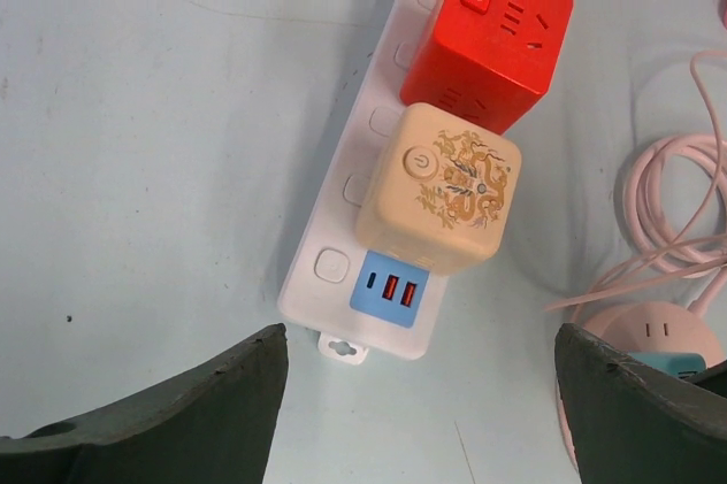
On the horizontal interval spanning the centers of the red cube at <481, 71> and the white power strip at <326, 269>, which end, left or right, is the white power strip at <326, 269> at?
left
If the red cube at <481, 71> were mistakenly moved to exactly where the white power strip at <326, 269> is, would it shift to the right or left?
left
